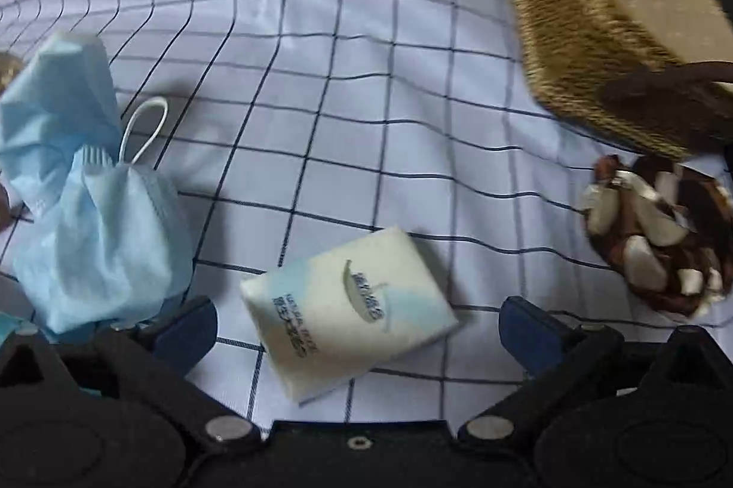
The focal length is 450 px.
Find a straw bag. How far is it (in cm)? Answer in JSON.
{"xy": [631, 51], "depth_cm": 18.3}
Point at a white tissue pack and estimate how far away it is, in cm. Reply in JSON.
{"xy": [332, 314], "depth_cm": 15.9}
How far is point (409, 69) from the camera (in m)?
0.278
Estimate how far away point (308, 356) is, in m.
0.151
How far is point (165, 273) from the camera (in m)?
0.162
